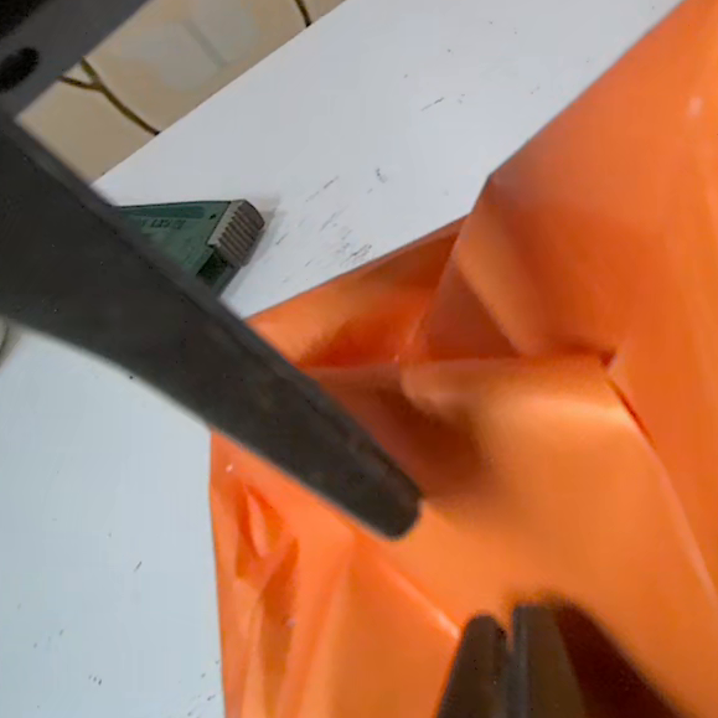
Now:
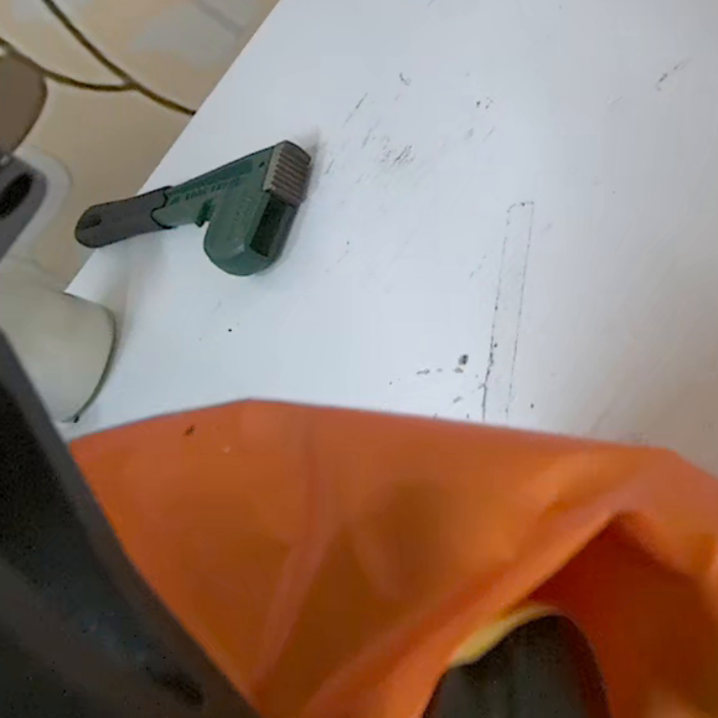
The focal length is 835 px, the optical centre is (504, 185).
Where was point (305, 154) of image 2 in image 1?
[260, 218]
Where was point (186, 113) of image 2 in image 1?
[144, 129]
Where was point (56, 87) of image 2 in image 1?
hidden
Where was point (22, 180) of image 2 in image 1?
moved
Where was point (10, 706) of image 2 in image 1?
moved
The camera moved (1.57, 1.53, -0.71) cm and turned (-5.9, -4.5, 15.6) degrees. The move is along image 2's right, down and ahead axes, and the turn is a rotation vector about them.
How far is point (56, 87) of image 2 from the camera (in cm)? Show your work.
Match in image 1: hidden, so can't triangulate
Depth by eye ≈ 56.4 cm
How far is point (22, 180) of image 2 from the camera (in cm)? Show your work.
Match in image 1: it moved, so can't triangulate
Depth by eye ≈ 12.6 cm
